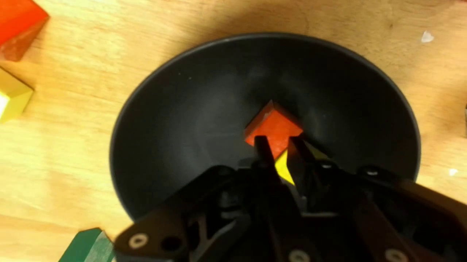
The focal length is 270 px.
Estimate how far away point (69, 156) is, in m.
0.230
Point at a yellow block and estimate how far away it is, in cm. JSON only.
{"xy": [15, 91], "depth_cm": 18.3}
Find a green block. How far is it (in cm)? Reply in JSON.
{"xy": [89, 247], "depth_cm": 25.8}
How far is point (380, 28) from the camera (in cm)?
16.9
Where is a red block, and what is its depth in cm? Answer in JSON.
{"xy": [273, 124], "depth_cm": 17.6}
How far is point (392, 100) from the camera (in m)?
0.141
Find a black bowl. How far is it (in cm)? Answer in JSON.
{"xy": [192, 106], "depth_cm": 18.7}
